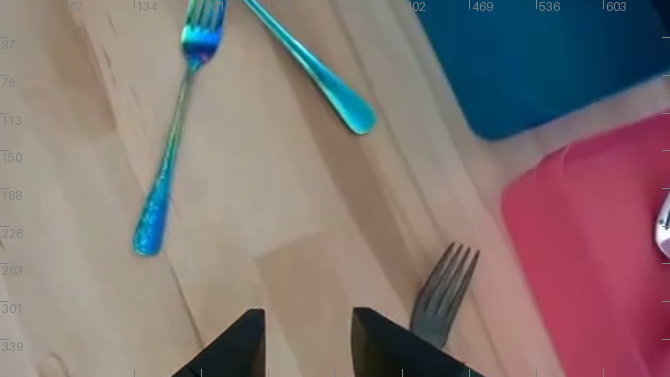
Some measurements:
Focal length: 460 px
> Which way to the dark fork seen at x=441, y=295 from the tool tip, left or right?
right
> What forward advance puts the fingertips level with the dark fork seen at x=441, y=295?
approximately 16.2 cm
